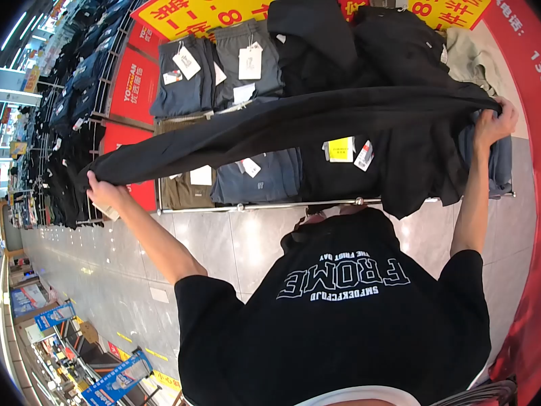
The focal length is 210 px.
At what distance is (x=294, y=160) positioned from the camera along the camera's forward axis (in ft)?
2.061

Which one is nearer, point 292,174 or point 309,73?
point 309,73

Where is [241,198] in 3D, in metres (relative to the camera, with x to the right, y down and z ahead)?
(-0.093, -0.014, 0.670)

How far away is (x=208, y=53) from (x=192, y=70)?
88 millimetres

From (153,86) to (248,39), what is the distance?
4.501 feet

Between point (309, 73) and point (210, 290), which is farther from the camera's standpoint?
point (309, 73)

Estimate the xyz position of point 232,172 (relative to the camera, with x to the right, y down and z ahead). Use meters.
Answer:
(-0.123, -0.097, 0.662)

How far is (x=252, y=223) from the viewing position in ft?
4.942

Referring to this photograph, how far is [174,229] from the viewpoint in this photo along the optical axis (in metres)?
1.721

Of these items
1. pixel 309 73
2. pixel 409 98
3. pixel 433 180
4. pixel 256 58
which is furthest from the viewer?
pixel 256 58

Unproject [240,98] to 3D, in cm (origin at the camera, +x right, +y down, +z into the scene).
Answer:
(-10.2, -34.4, 61.8)

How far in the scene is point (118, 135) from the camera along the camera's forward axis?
3.843 feet

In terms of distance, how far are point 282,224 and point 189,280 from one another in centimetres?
113.8

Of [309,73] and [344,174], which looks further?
[344,174]

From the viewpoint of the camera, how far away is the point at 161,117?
685 mm

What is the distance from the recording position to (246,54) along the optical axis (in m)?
0.593

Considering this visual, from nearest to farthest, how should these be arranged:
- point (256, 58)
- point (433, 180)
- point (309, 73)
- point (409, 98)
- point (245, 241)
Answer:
1. point (409, 98)
2. point (433, 180)
3. point (309, 73)
4. point (256, 58)
5. point (245, 241)

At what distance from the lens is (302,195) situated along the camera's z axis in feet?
2.100

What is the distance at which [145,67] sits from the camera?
1.292m

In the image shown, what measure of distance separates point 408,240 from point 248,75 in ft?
4.587

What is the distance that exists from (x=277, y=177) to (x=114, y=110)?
140.5cm

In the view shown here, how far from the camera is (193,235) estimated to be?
166.5 centimetres

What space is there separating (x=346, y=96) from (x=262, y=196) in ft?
1.401
